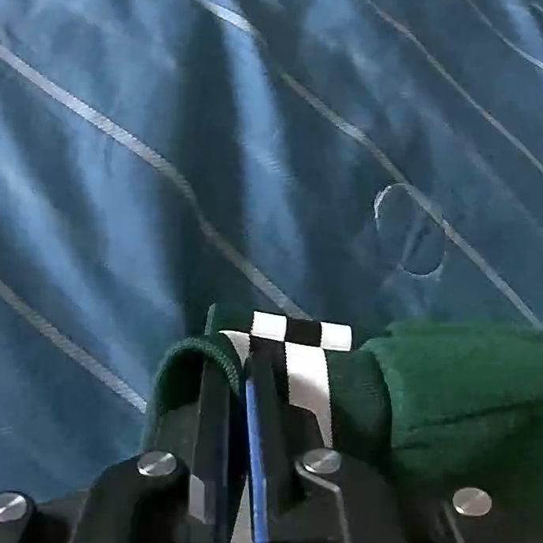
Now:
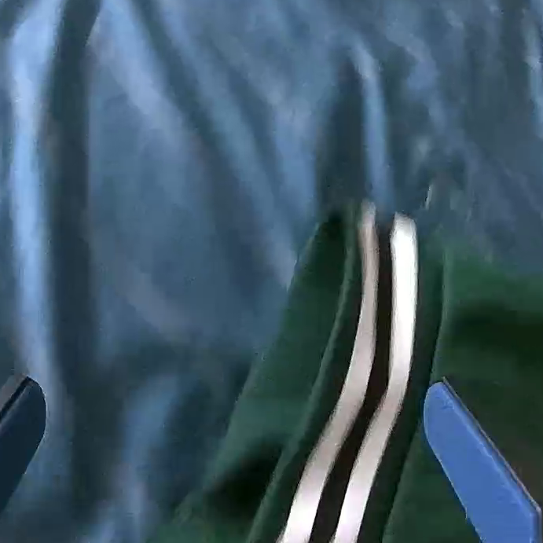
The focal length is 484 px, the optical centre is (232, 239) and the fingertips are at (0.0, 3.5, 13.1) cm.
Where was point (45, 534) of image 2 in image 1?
out of view
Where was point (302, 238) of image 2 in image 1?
[154, 353]
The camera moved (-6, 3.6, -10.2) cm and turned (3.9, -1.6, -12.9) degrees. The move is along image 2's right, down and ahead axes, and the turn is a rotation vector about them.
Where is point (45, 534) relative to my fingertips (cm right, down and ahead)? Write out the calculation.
In image 1: out of view, so can't triangulate
Estimated depth ≈ 16.1 cm
Right of the camera ≈ -7.7 cm
Down from the camera ≈ 12.2 cm
Offset = (right, down, depth) − fingertips = (-7.7, 12.2, 16.1) − (0.0, 3.5, 13.1) = (-7.7, 8.7, 3.0) cm
Between the fingers? no
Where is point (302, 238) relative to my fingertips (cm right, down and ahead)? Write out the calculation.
In image 1: (154, 353)
Lens distortion: small
Without the rotation = (154, 353) rotated by (-3.9, 1.6, 12.9) degrees = (139, 368)
Shift in x = 139 − 302 = -163 px
Pixels from centre = 139 − 232 = -93 px
Depth = (focal length × move right − pixels from centre × move ahead) ÷ shift = (484 × (-6) − (-93) × (-10.2)) ÷ (-163) = (-2904 − 948.6) ÷ (-163) = -3852.6 ÷ (-163) = 23.6 cm
Right of the camera = (x − centre x) × depth ÷ focal length = (302 − 232) × 23.6 ÷ 484 = 3.4 cm
Down from the camera = (y − centre y) × depth ÷ focal length = (238 − 239) × 23.6 ÷ 484 = 0.0 cm
Offset = (right, down, depth) − fingertips = (3.4, 0.0, 23.6) − (0.0, 3.5, 13.1) = (3.4, -3.5, 10.5) cm
Between the fingers? no
